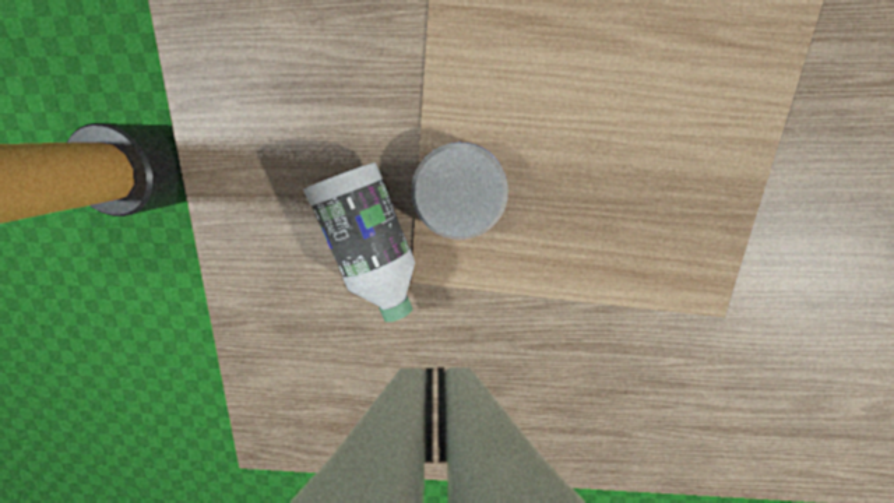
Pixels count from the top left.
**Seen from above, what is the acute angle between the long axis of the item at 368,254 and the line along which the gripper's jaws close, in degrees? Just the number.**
70

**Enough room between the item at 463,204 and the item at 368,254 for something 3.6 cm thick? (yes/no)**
No

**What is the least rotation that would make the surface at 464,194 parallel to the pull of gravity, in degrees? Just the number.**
90

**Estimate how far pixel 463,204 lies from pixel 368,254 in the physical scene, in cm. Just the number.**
9.3

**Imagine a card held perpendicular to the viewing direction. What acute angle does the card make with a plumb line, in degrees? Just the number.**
73

